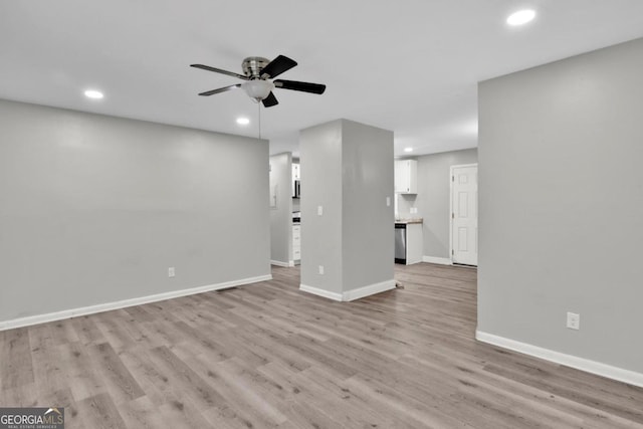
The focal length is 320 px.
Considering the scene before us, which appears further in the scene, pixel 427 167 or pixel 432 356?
pixel 427 167

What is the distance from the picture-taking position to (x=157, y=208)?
14.8ft

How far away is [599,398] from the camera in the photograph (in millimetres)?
2131

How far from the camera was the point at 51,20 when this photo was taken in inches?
81.0

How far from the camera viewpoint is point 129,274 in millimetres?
4273

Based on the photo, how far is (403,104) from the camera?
3.78 meters

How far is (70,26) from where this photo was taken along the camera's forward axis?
2129mm

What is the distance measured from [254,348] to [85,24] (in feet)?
9.07

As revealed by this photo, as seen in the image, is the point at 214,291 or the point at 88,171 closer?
the point at 88,171

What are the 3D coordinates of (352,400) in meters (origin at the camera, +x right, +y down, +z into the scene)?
(0.20, 1.23, 2.14)

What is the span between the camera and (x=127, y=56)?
8.38 feet

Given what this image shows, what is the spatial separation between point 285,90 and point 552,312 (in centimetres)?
314

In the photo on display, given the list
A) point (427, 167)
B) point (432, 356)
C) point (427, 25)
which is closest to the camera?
point (427, 25)

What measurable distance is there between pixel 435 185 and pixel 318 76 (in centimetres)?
516

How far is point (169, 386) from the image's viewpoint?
7.63 feet

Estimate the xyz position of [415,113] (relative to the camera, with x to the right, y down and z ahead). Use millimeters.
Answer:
(1198, -1294, 4109)

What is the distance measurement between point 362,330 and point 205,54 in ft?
9.62

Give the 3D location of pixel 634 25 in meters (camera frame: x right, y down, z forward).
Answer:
(2.07, -1.25, 2.13)

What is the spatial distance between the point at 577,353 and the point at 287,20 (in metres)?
3.28

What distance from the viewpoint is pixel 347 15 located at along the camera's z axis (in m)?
2.03

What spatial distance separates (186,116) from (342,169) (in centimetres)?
214

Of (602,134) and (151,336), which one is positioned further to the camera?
(151,336)

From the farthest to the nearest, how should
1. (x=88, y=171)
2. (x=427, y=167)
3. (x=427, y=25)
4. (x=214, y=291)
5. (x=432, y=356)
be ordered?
(x=427, y=167)
(x=214, y=291)
(x=88, y=171)
(x=432, y=356)
(x=427, y=25)
